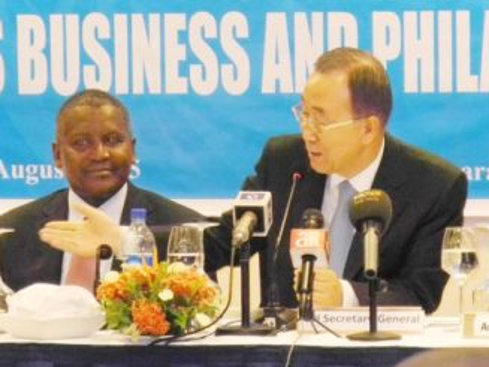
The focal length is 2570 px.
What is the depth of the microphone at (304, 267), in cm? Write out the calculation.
Edge pixels: (308, 208), (308, 321)
True size parallel to the image plane ≈ 26.7 cm
Apparent size = 321 − 208 = 113 px
Depth = focal length × true size / apparent size = 2570 × 26.7 / 113 = 607.2 cm
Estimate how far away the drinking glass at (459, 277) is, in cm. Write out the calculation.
Edge pixels: (462, 227), (457, 316)
True size parallel to the image plane ≈ 23.4 cm
Apparent size = √((462 − 457)² + (316 − 227)²) = 89 px
Depth = focal length × true size / apparent size = 2570 × 23.4 / 89 = 675.7 cm
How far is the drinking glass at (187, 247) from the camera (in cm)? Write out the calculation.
Edge pixels: (192, 223), (192, 267)
True size parallel to the image plane ≈ 11.6 cm
Apparent size = 267 − 223 = 44 px
Depth = focal length × true size / apparent size = 2570 × 11.6 / 44 = 677.5 cm
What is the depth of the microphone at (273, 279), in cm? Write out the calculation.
Edge pixels: (291, 176), (273, 316)
True size parallel to the image plane ≈ 35.7 cm
Apparent size = √((291 − 273)² + (316 − 176)²) = 141 px
Depth = focal length × true size / apparent size = 2570 × 35.7 / 141 = 650.7 cm
